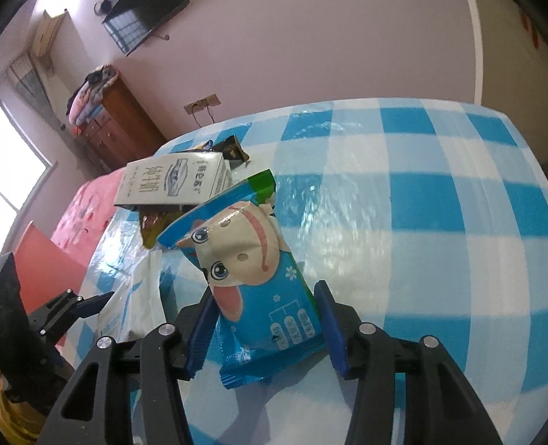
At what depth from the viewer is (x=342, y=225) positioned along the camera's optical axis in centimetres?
16.0

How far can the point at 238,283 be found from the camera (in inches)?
4.17

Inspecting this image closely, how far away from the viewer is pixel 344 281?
0.136 meters

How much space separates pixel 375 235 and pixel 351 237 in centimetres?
1.8

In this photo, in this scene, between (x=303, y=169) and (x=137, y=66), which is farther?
(x=137, y=66)

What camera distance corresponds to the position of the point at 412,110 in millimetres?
204

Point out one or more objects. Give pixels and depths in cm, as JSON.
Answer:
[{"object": "carton", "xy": [175, 181], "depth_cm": 19.1}, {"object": "dark wrapper", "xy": [231, 148], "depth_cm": 22.2}, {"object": "wooden cabinet", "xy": [113, 124], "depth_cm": 141.3}, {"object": "cartoon cow", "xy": [254, 273], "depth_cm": 10.7}]

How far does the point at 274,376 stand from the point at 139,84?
2.076 m

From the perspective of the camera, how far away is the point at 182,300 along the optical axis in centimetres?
17.4

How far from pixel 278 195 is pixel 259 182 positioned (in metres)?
0.073

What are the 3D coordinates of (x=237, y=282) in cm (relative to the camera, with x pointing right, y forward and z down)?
(-1.8, 10.6, 3.0)

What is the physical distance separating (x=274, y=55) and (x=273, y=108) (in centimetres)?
38.4

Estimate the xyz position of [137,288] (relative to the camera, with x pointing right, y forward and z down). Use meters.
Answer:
(-0.117, 0.158, 0.056)

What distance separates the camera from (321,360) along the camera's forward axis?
0.112 meters

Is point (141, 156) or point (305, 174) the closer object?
point (305, 174)

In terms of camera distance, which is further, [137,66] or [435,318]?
[137,66]

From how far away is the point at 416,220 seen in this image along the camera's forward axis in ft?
0.452

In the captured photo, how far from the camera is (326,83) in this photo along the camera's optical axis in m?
1.054
